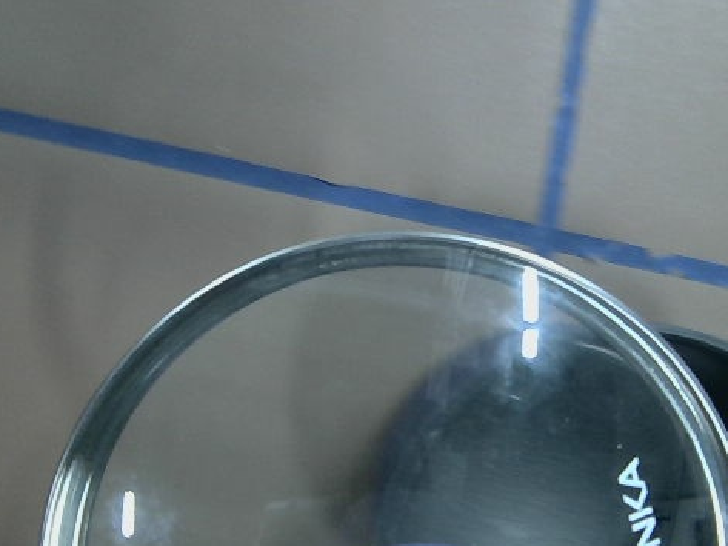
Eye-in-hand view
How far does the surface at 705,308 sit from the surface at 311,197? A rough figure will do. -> 19 centimetres.
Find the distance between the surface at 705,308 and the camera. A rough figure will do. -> 33 centimetres.
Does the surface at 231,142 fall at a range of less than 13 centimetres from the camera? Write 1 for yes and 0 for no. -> 0
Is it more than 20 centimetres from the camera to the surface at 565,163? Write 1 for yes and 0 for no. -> 1
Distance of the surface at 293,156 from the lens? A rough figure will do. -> 32 centimetres.
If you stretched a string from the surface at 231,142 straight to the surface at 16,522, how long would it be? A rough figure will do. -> 19 centimetres.
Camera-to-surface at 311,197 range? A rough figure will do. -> 32 centimetres.
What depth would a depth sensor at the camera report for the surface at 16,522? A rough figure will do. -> 31 centimetres.
